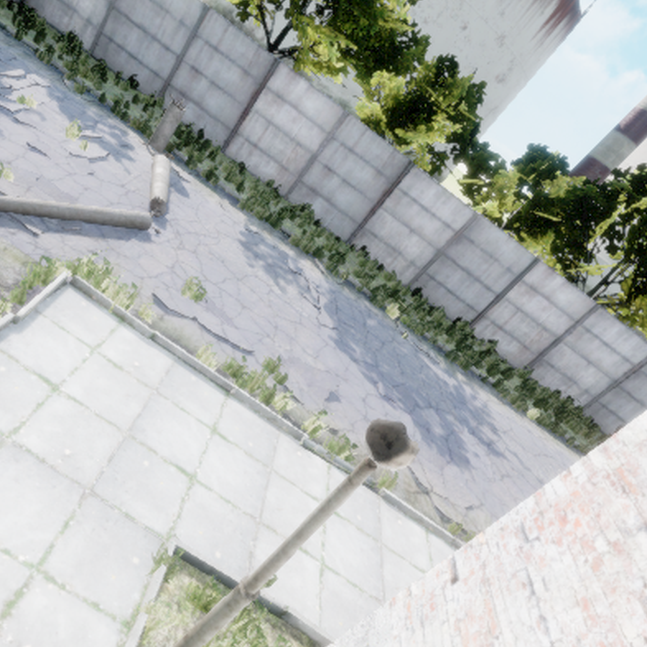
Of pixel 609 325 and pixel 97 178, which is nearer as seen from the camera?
pixel 97 178

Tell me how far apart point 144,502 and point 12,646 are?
1918 millimetres

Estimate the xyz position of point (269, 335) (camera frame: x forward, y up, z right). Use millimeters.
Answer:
(10652, -227, -1156)

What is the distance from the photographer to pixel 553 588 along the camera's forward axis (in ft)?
13.1

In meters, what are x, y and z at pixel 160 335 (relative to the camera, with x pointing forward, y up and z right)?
(7.96, -0.18, -2.57)

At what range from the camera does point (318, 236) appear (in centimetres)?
1832

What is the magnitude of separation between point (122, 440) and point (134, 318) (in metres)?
2.31

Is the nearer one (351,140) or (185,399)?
(185,399)

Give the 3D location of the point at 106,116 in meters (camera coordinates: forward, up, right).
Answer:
(14.20, 5.92, -6.22)

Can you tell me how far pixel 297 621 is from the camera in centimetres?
582

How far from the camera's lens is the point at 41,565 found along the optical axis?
4.48 metres

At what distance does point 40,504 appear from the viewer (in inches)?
192

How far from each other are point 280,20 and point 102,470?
80.9m

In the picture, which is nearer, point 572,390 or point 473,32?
point 572,390

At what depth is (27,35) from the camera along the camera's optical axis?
49.3ft

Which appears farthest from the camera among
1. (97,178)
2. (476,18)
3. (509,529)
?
(476,18)

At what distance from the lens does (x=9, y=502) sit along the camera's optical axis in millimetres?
4669

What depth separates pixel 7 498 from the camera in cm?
469

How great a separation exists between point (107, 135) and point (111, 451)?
10176mm

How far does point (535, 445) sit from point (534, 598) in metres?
13.1

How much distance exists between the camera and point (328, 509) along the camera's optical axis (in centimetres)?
351

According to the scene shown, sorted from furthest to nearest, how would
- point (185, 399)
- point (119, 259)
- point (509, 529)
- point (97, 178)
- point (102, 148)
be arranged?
point (102, 148)
point (97, 178)
point (119, 259)
point (185, 399)
point (509, 529)

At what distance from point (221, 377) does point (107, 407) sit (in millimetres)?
2143
